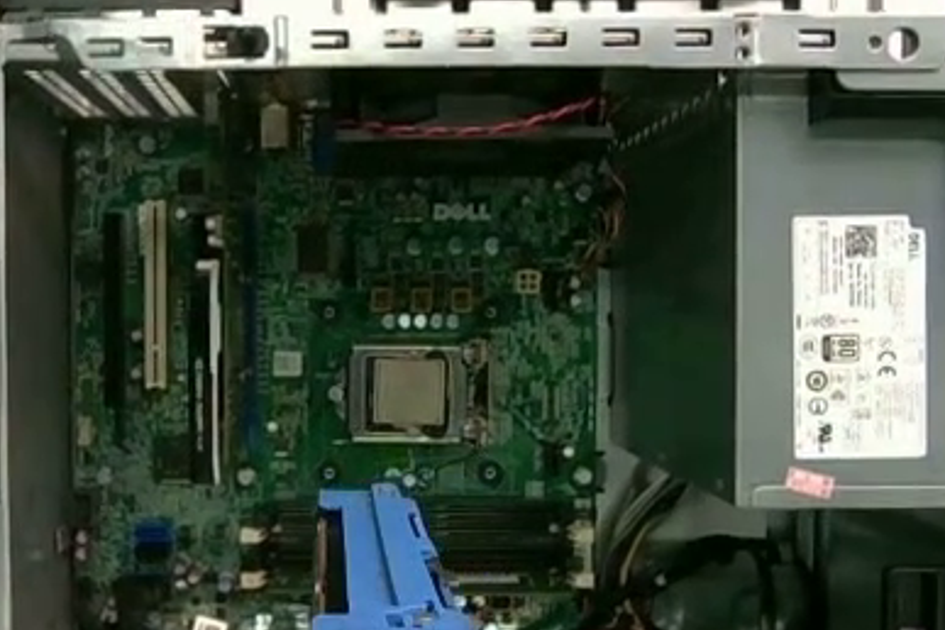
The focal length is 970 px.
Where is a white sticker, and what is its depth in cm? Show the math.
Location: (860, 274)
Edge pixels: (860, 216), (860, 457)
Span in pixels = 457 − 216 = 241 px
Physical span ≈ 7.7 cm
Distance = focal length × physical span ÷ span in pixels = 970 × 7.7 ÷ 241 = 31.0 cm
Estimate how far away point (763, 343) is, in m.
0.31
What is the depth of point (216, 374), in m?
0.38
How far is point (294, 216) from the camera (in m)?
0.45
